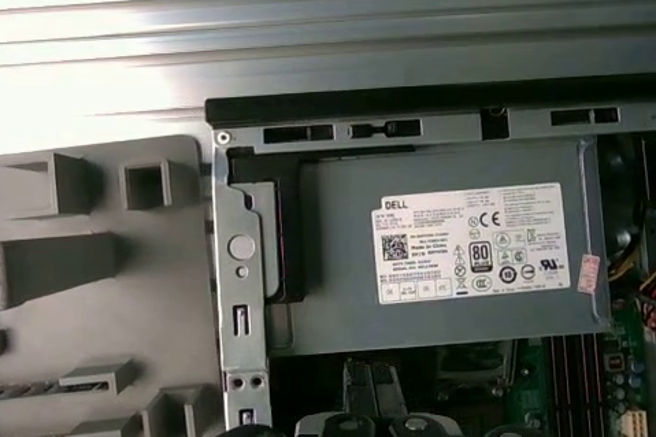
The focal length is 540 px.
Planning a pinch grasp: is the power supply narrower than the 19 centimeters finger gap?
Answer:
Yes
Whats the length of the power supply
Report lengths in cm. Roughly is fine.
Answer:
12 centimeters
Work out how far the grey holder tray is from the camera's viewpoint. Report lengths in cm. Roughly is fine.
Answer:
29 centimeters
